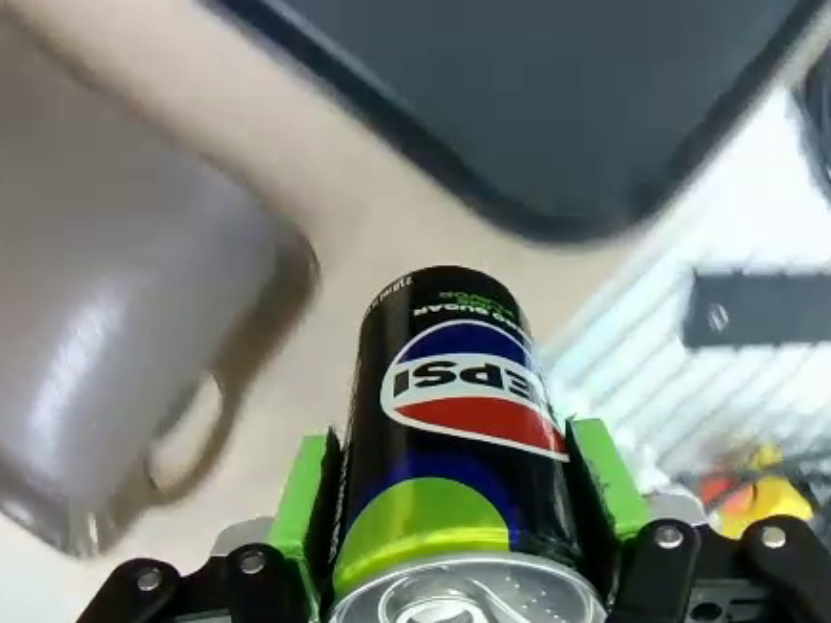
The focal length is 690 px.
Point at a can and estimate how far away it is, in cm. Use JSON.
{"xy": [459, 589], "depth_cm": 10.3}
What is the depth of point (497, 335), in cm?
16.3
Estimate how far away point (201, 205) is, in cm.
30.7
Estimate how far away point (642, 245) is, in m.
0.308
